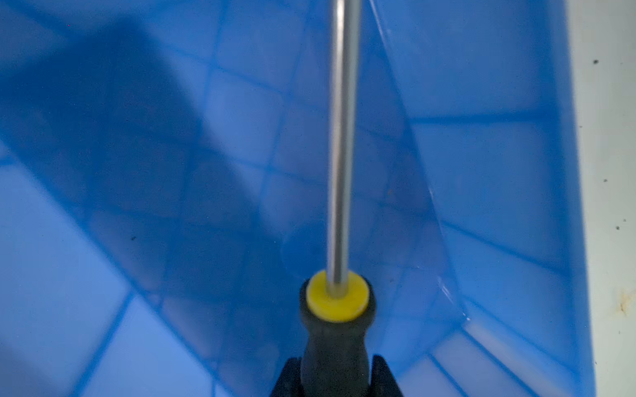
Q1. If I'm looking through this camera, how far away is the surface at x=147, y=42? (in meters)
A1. Around 0.083 metres.

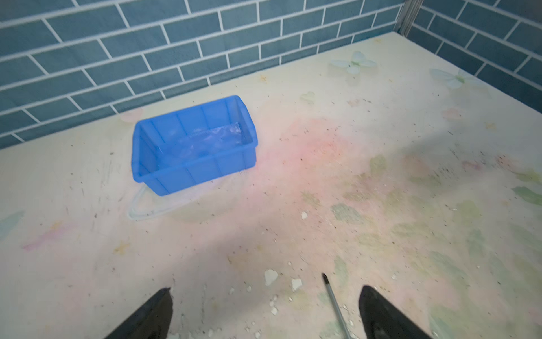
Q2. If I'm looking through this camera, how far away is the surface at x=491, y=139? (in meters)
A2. Around 0.358 metres.

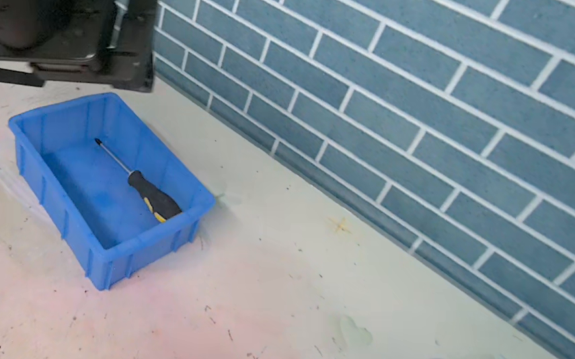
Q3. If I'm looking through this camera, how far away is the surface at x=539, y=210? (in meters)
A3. Around 0.549 metres.

